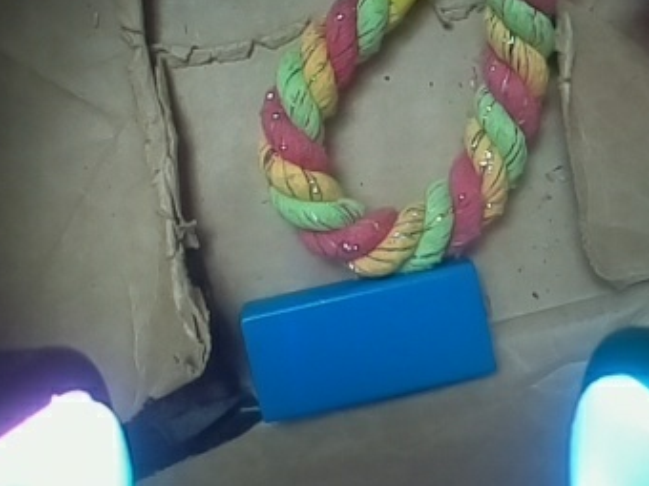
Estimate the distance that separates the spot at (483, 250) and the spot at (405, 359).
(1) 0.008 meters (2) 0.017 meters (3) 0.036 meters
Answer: (3)
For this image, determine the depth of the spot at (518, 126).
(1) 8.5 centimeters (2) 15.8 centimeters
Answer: (2)
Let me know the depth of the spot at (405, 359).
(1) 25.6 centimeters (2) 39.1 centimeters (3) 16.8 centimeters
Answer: (3)
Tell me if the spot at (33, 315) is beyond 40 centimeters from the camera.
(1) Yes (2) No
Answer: (2)
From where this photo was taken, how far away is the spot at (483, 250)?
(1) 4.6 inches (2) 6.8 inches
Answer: (2)
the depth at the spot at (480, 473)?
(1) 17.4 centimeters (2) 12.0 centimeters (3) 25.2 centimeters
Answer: (1)
